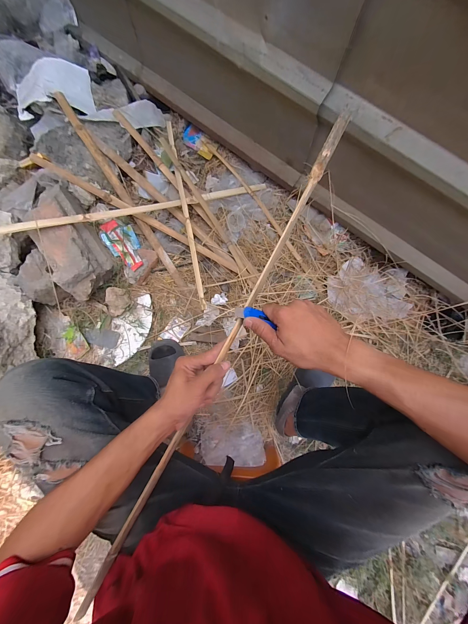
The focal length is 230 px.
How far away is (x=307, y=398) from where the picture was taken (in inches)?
24.76

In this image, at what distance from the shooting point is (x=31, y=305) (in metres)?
0.69

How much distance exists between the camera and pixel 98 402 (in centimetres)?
37.8

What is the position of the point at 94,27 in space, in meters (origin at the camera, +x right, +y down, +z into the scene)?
(-0.524, -1.064, 0.929)

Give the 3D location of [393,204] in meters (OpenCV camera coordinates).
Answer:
(0.509, -0.340, 0.758)

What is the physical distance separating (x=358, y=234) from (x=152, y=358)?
2.721 feet

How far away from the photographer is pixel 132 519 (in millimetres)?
349

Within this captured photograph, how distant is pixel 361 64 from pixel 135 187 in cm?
70.9

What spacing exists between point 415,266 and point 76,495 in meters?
1.06

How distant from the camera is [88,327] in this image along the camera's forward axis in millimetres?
777

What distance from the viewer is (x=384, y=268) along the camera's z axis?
80.5 cm

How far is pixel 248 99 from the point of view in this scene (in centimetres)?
77.4

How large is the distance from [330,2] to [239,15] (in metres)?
0.23

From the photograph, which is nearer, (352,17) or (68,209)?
(352,17)

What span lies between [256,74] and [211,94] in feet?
0.86

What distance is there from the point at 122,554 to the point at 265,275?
0.54 metres

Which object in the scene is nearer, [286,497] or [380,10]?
[286,497]

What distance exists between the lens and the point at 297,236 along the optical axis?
2.894 feet

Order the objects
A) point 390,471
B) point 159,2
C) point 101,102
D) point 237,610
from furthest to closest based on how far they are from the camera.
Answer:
point 101,102 > point 159,2 > point 390,471 > point 237,610

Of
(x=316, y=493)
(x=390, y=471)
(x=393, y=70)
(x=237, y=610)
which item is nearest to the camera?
(x=237, y=610)

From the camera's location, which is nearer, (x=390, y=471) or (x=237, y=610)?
(x=237, y=610)

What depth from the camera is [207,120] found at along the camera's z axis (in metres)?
0.90

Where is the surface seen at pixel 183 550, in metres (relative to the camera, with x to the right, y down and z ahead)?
(-0.079, 0.372, 0.335)
